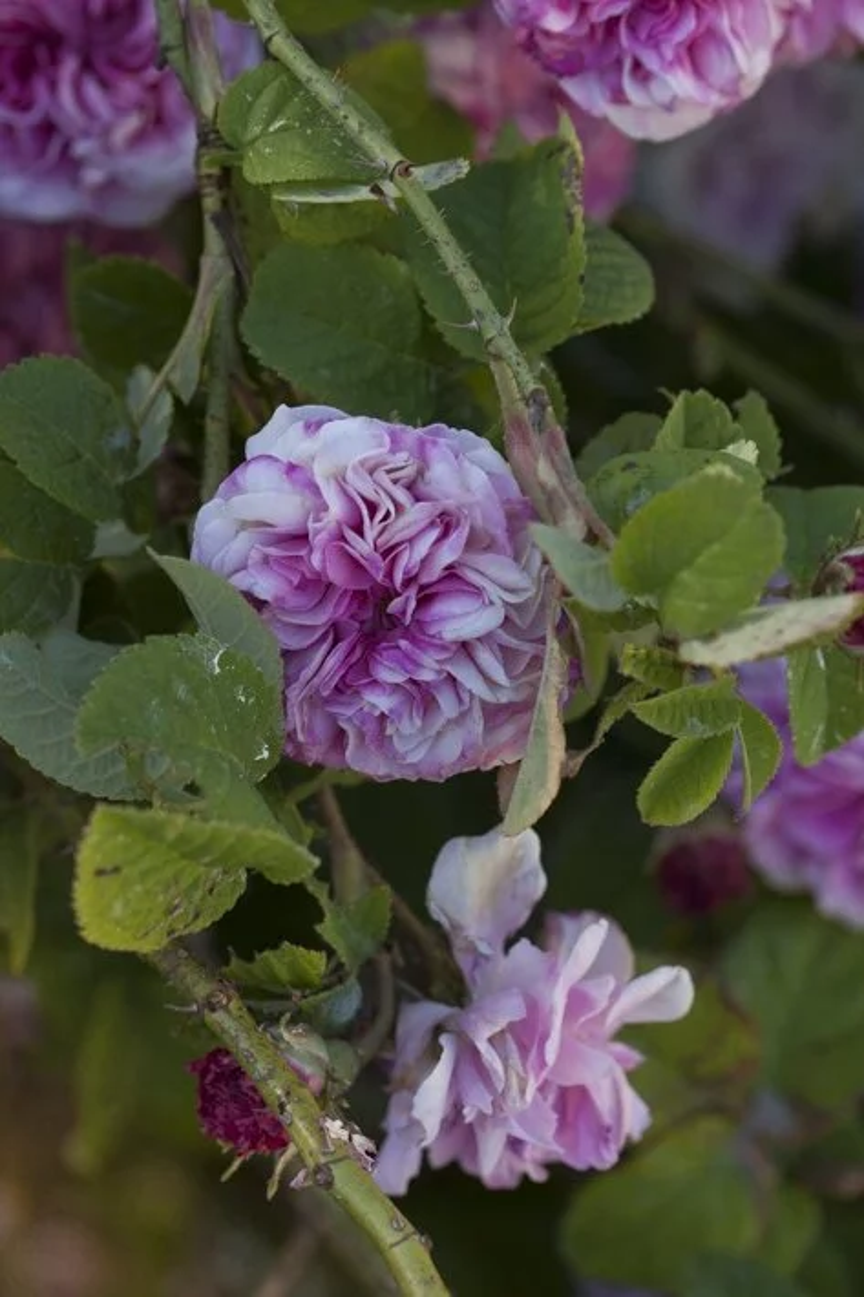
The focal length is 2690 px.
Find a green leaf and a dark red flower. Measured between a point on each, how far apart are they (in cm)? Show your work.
Green leaf: pixel (541, 748), depth ≈ 44.1 cm
Dark red flower: pixel (234, 1106), depth ≈ 47.6 cm
Difference in the image plane ≈ 8.4 cm
Depth difference = 47.6 − 44.1 = 3.5 cm
Distance = √(difference in the image plane² + depth difference²) = √(8.4² + 3.5²) = 9.1 cm
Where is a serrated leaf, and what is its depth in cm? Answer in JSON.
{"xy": [508, 249], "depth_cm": 53.1}
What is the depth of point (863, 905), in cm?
70.1
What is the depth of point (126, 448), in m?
0.527
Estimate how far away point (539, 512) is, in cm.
45.2
